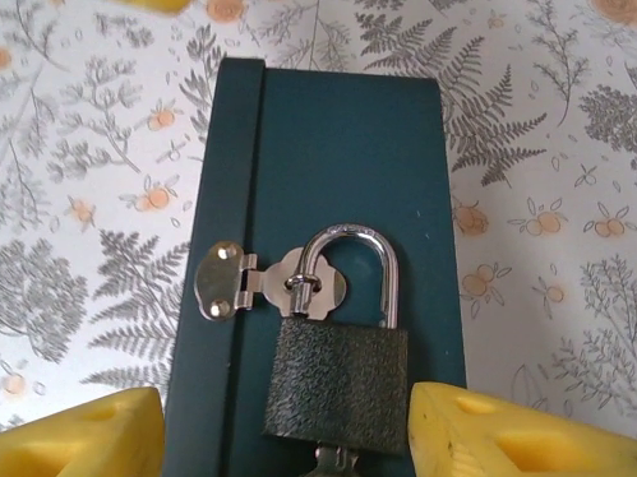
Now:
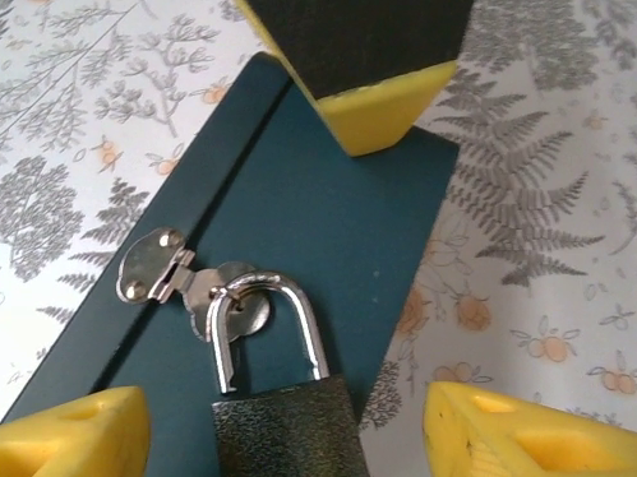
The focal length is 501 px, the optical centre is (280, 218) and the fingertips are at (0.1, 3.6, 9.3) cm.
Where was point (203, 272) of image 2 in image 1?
[271, 268]
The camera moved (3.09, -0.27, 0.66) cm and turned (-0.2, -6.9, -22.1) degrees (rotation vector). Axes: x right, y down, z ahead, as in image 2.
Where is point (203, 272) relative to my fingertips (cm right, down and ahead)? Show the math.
Match in image 1: (271, 268)
Lens distortion: small
With the camera's turn undone = (271, 268) rotated by (0.2, 6.9, 22.1) degrees = (312, 271)
Parallax in x = 312 - 203 = 109 px
Pixels from centre = 312 - 280 = 32 px
Depth = (focal length · move right - pixels from centre · move ahead) / parallax = (501 · 3.09 - 32 · 0.66) / 109 = (1548.09 - 21.12) / 109 = 1526.97 / 109 = 14.0 cm
Right of the camera = (x - centre x) · depth / focal length = (203 - 280) · 14.0 / 501 = -2.2 cm
Down from the camera = (y - centre y) · depth / focal length = (272 - 218) · 14.0 / 501 = 1.5 cm
Offset = (right, down, depth) - fingertips = (-2.2, 1.5, 14.0) - (0.1, 3.6, 9.3) = (-2.3, -2.1, 4.7) cm
Between the fingers? no
